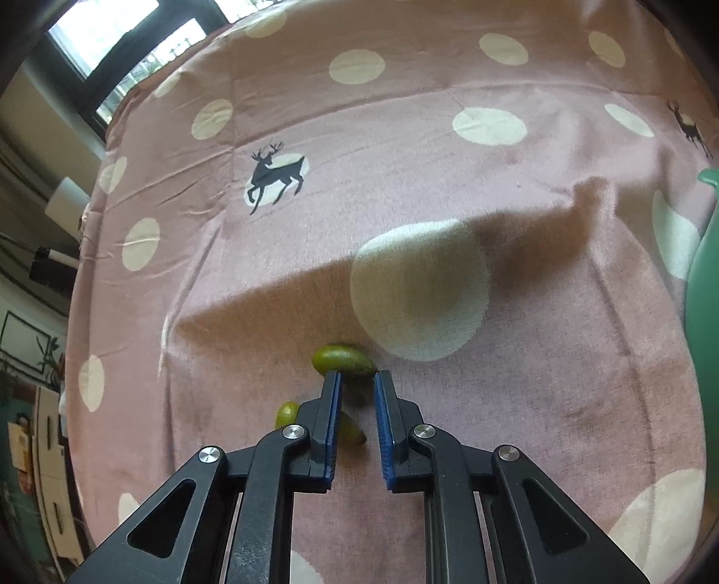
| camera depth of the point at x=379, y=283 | 12.7 centimeters |
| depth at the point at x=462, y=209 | 12.9 centimeters |
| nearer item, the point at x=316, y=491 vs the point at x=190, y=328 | the point at x=316, y=491 |
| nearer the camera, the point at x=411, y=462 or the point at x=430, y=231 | the point at x=411, y=462 |
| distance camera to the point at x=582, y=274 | 9.8 centimeters |
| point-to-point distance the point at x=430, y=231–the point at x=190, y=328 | 15.3 centimeters |
